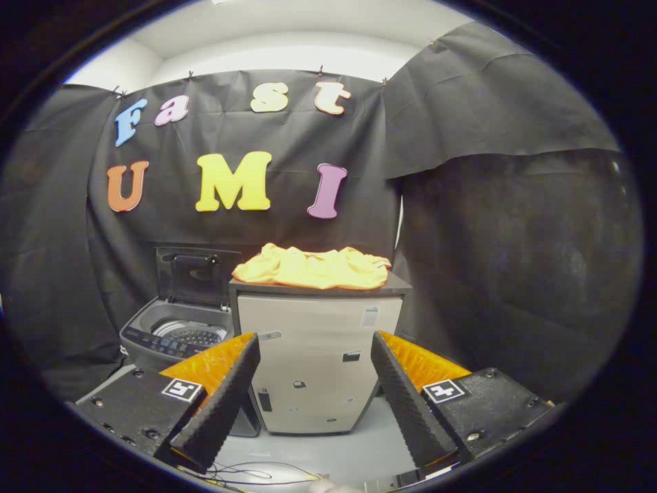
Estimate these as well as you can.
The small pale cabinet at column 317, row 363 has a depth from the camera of 45.9 centimetres.
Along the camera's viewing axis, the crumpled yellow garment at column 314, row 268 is 48.8 centimetres out.
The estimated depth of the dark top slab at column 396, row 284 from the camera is 45.8 centimetres.
